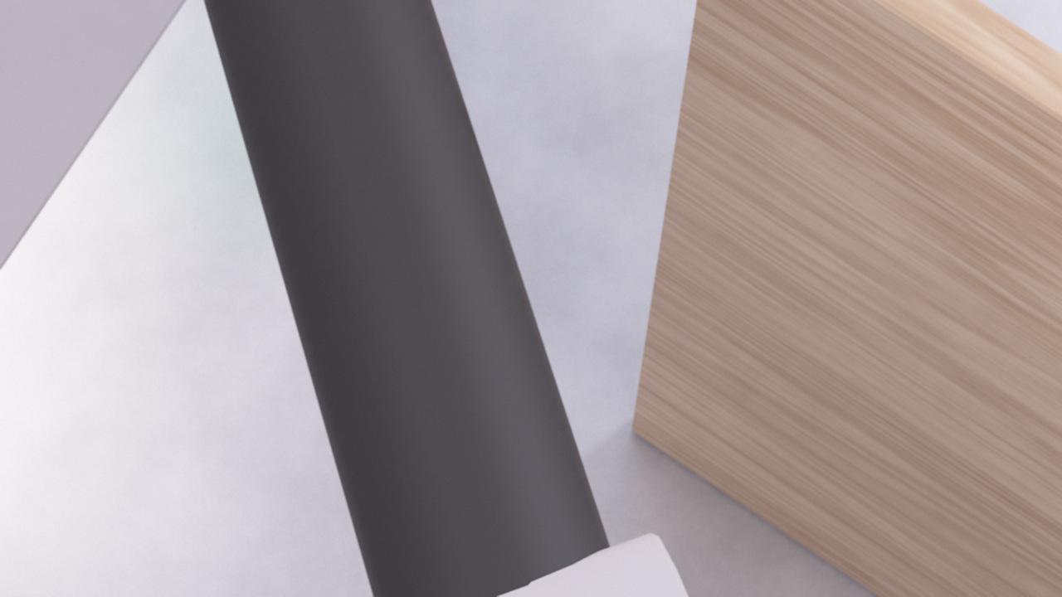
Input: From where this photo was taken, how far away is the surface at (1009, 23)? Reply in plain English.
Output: In camera coordinates, the surface at (1009, 23) has a depth of 0.93 metres.
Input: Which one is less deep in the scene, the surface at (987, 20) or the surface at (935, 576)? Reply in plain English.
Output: Comparing how far the surface at (987, 20) and the surface at (935, 576) are from the camera, the nearer is the surface at (987, 20).
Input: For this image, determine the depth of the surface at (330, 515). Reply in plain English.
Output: The range from the camera to the surface at (330, 515) is 1.58 metres.
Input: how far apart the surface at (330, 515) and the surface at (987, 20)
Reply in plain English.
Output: The surface at (330, 515) and the surface at (987, 20) sit about 0.69 metres from each other.
